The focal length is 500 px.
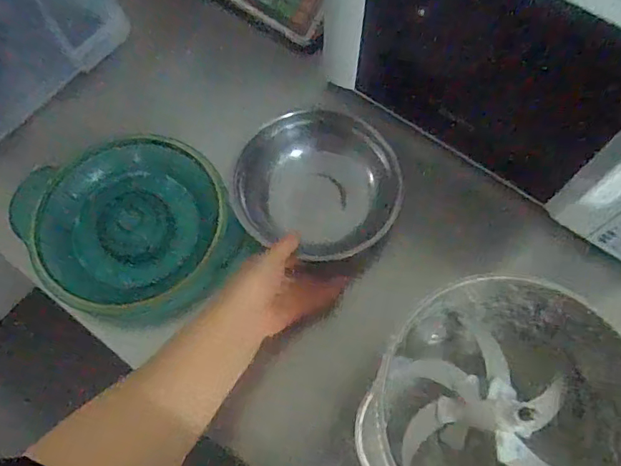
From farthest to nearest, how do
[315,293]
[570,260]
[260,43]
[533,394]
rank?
[260,43] → [570,260] → [315,293] → [533,394]

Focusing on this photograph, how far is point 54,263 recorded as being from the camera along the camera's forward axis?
49.6 centimetres

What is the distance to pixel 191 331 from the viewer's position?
38.7 cm

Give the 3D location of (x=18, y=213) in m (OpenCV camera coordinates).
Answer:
(-0.300, -0.020, 0.513)

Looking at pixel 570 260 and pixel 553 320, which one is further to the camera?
pixel 570 260

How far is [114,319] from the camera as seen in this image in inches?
19.01

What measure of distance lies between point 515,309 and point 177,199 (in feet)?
1.185

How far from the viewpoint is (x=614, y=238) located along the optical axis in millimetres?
476

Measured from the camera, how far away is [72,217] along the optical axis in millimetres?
522

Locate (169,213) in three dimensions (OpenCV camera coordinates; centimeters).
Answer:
(-15.3, -2.1, 54.4)

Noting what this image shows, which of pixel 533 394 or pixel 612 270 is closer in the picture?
pixel 533 394

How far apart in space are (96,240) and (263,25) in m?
0.339

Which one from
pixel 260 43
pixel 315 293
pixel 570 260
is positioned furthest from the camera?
pixel 260 43

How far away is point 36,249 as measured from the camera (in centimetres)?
50.1

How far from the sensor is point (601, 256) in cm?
51.5

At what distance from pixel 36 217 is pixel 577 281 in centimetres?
58.0

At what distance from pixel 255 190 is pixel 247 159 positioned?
3.5 cm

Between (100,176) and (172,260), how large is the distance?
0.127 metres

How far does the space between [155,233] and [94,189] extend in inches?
3.33

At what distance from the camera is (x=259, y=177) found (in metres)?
0.540

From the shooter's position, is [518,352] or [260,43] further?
[260,43]

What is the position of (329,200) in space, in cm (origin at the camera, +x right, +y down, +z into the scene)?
(2.1, -3.6, 55.4)

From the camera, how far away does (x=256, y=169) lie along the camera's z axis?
537 mm
